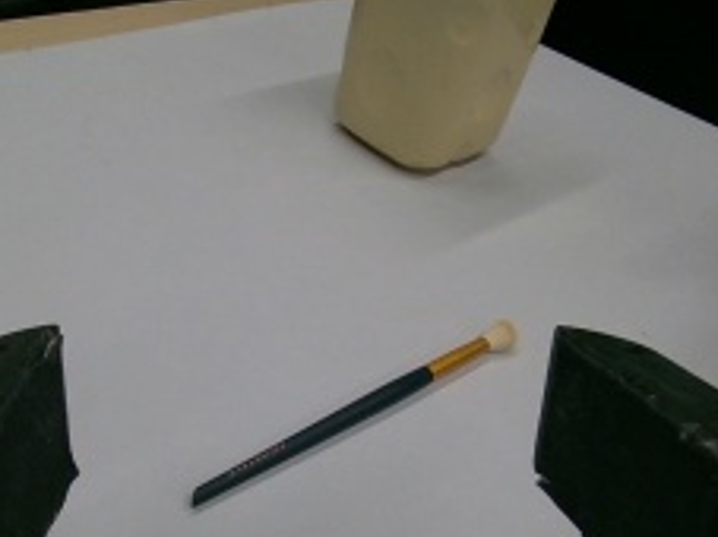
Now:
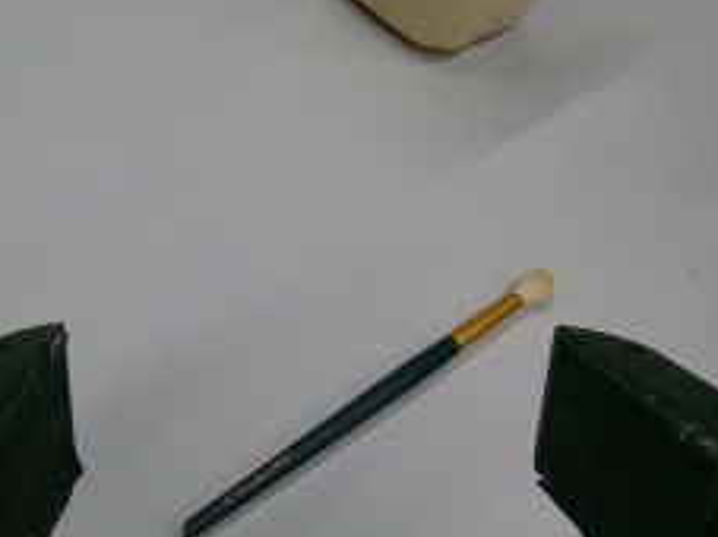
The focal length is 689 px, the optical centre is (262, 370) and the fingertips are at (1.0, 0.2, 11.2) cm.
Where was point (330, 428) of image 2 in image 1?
[324, 426]
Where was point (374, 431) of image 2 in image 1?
[359, 436]
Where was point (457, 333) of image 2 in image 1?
[431, 364]
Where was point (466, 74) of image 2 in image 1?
[443, 187]
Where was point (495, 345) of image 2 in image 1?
[463, 380]
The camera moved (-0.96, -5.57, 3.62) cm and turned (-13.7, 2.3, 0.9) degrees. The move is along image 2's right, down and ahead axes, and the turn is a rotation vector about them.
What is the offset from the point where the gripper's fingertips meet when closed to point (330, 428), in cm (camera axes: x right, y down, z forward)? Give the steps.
Same point in image 1: (324, 426)
Lens distortion: small
Without the rotation = (324, 426) rotated by (13.7, -2.3, -0.9) degrees = (296, 259)
Shift in y = 259 - 428 = -169 px
Pixels from centre = 259 - 370 = -111 px
Depth = (focal length · move down - pixels from centre · move ahead) / shift = (689 · (-5.57) - (-111) · 3.62) / (-169) = (-3837.73 - (-401.82)) / (-169) = -3435.91 / (-169) = 20.3 cm
Right of the camera = (x - centre x) · depth / focal length = (330 - 262) · 20.3 / 689 = 2.0 cm
Down from the camera = (y - centre y) · depth / focal length = (428 - 370) · 20.3 / 689 = 1.7 cm
From the fingertips = (right, down, depth) - fingertips = (2.0, 1.7, 20.3) - (1.0, 0.2, 11.2) = (1.0, 1.5, 9.1) cm
Between the fingers? no
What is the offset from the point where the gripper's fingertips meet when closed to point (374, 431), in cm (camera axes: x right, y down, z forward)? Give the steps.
Same point in image 1: (359, 436)
Lens distortion: small
Without the rotation = (359, 436) rotated by (13.7, -2.3, -0.9) degrees = (331, 269)
Shift in y = 269 - 431 = -162 px
Pixels from centre = 269 - 370 = -101 px
Depth = (focal length · move down - pixels from centre · move ahead) / shift = (689 · (-5.57) - (-101) · 3.62) / (-162) = (-3837.73 - (-365.62)) / (-162) = -3472.11 / (-162) = 21.4 cm
Right of the camera = (x - centre x) · depth / focal length = (374 - 262) · 21.4 / 689 = 3.5 cm
Down from the camera = (y - centre y) · depth / focal length = (431 - 370) · 21.4 / 689 = 1.9 cm
From the fingertips = (right, down, depth) - fingertips = (3.5, 1.9, 21.4) - (1.0, 0.2, 11.2) = (2.5, 1.7, 10.2) cm
Between the fingers? no
